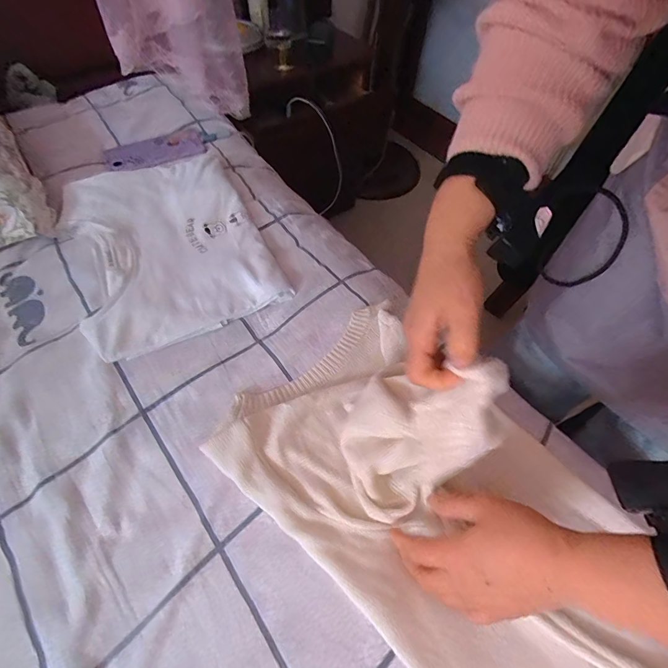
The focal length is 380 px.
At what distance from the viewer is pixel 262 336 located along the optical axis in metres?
0.47

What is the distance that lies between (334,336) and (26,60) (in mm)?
776

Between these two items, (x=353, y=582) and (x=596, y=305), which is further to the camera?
(x=596, y=305)

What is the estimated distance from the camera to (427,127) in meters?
1.15

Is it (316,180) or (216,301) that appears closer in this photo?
(216,301)

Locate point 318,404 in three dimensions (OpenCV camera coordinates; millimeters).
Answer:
(-17, 74, 401)

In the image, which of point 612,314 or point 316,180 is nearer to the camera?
point 612,314

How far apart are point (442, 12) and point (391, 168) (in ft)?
1.55

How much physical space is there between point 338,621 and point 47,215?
597 mm

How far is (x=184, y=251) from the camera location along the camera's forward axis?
525 millimetres

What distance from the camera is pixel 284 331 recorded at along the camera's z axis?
47.2 centimetres

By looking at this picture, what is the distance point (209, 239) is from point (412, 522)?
438 millimetres

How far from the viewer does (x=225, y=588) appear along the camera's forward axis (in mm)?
322

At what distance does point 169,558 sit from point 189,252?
1.200ft

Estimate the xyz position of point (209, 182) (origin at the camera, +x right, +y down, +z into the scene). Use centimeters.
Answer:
(-19.3, -23.6, 59.6)

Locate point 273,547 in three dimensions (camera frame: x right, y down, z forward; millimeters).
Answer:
(-54, 190, 341)

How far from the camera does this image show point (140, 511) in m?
0.35

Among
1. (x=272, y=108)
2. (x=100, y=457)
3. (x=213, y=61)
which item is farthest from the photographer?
(x=272, y=108)

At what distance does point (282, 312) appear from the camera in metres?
0.49

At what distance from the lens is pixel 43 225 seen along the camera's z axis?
0.52m

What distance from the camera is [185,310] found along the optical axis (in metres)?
0.46

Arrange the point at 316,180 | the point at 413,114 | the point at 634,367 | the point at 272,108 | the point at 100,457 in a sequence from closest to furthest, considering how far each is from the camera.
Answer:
1. the point at 100,457
2. the point at 634,367
3. the point at 272,108
4. the point at 316,180
5. the point at 413,114

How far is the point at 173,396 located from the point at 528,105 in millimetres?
413
